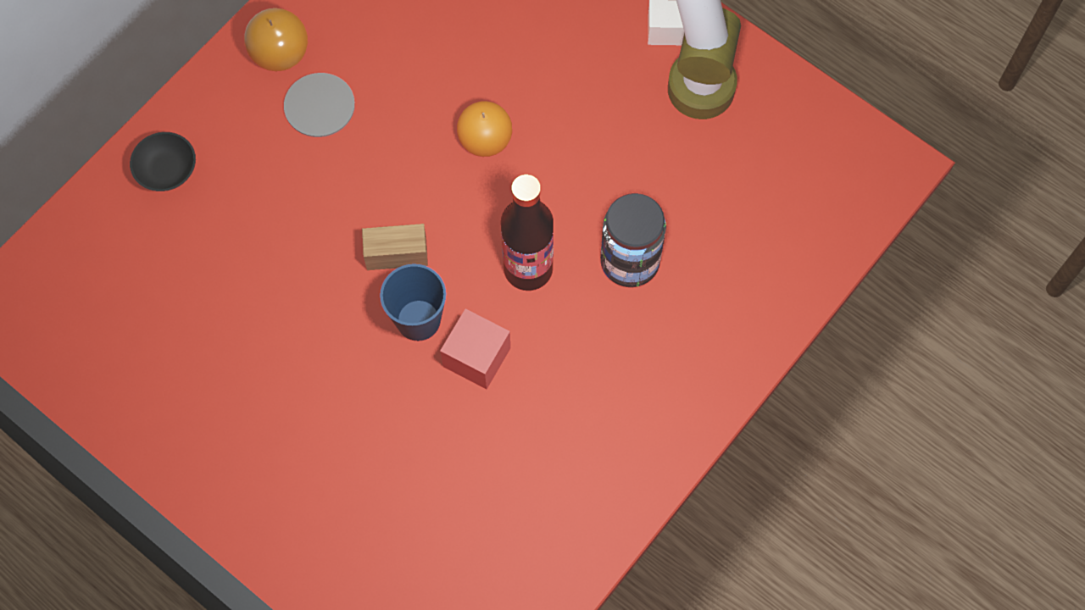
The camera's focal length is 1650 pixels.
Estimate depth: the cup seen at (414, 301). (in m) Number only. 1.97
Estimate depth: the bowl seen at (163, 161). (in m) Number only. 2.03
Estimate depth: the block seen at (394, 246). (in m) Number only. 1.95
